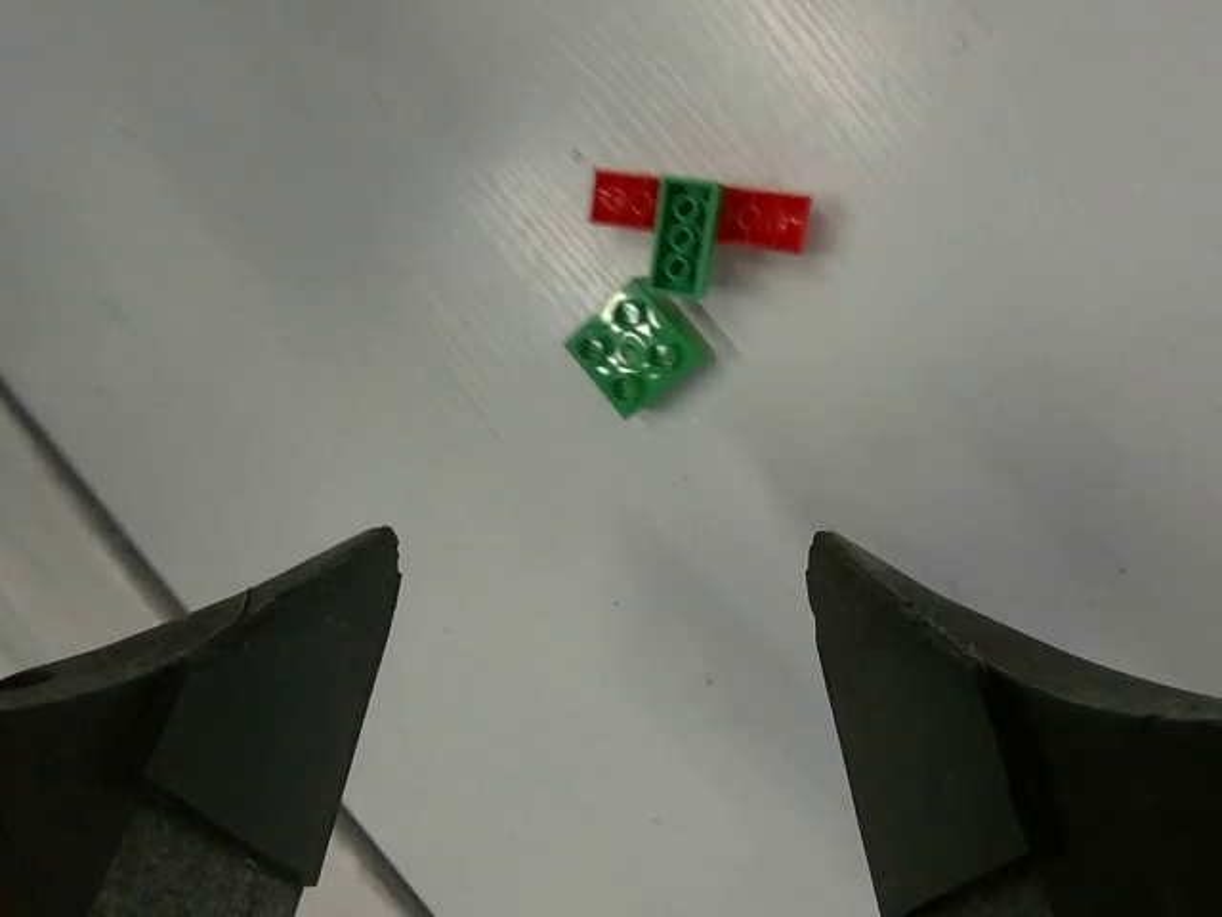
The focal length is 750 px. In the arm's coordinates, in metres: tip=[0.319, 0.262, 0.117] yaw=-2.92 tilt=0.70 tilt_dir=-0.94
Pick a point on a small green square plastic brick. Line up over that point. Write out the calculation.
Small green square plastic brick: pixel (642, 346)
Spot straight below the gripper: (716, 437)
Error right in the image ≈ -0.020 m
Error up in the image ≈ 0.031 m
Image right, in the arm's axes = (cos(yaw), sin(yaw)) = (cos(-2.92), sin(-2.92)) = (-0.976, -0.220)
Image up, in the arm's axes = (-sin(yaw), cos(yaw)) = (0.220, -0.976)
Move = error right × image right + error up × image up = -0.020 × (-0.976, -0.220) + 0.031 × (0.220, -0.976) = (0.026, -0.026) m
Goal = tip + move = (0.319, 0.262) + (0.026, -0.026) = (0.345, 0.236) m
Length of the move = √(0.026² + (-0.026)²) = 0.037 m
Lined up before the move (within 0.02 m)? 0.037 ≥ 0.02, so no
